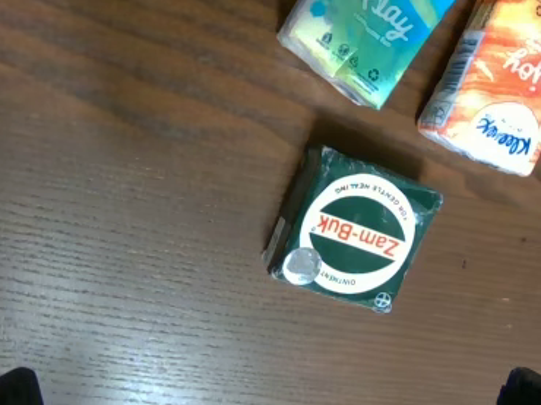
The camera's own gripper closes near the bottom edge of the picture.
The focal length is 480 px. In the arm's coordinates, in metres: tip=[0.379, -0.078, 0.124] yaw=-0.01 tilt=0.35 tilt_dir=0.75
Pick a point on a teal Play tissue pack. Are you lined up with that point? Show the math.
Teal Play tissue pack: at (373, 16)
Where the gripper would land: (192, 240)
Gap right in the image ~ 0.067 m
Gap up in the image ~ 0.095 m
Image right, in the arm's axes = (cos(yaw), sin(yaw)) = (cos(-0.01), sin(-0.01)) = (1.000, -0.010)
Image up, in the arm's axes = (-sin(yaw), cos(yaw)) = (0.010, 1.000)
Move = gap right * image right + gap up * image up = 0.067 * (1.000, -0.010) + 0.095 * (0.010, 1.000) = (0.068, 0.094) m
Goal = tip + move = (0.379, -0.078) + (0.068, 0.094) = (0.447, 0.016) m
Distance to move = sqrt(0.068**2 + 0.094**2) = 0.116 m
Lined up (within 0.02 m)? 0.116 >= 0.02, so no
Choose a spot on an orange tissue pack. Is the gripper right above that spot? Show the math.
Orange tissue pack: at (512, 75)
Where the gripper would land: (192, 240)
Gap right in the image ~ 0.135 m
Gap up in the image ~ 0.076 m
Image right, in the arm's axes = (cos(yaw), sin(yaw)) = (cos(-0.01), sin(-0.01)) = (1.000, -0.010)
Image up, in the arm's axes = (-sin(yaw), cos(yaw)) = (0.010, 1.000)
Move = gap right * image right + gap up * image up = 0.135 * (1.000, -0.010) + 0.076 * (0.010, 1.000) = (0.136, 0.075) m
Goal = tip + move = (0.379, -0.078) + (0.136, 0.075) = (0.515, -0.003) m
Distance to move = sqrt(0.136**2 + 0.075**2) = 0.155 m
Lined up (within 0.02 m)? 0.155 >= 0.02, so no
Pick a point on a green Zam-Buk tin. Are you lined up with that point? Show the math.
Green Zam-Buk tin: at (356, 233)
Where the gripper would land: (192, 240)
Gap right in the image ~ 0.068 m
Gap up in the image ~ 0.008 m
Image right, in the arm's axes = (cos(yaw), sin(yaw)) = (cos(-0.01), sin(-0.01)) = (1.000, -0.010)
Image up, in the arm's axes = (-sin(yaw), cos(yaw)) = (0.010, 1.000)
Move = gap right * image right + gap up * image up = 0.068 * (1.000, -0.010) + 0.008 * (0.010, 1.000) = (0.068, 0.007) m
Goal = tip + move = (0.379, -0.078) + (0.068, 0.007) = (0.447, -0.071) m
Distance to move = sqrt(0.068**2 + 0.007**2) = 0.068 m
Lined up (within 0.02 m)? 0.068 >= 0.02, so no
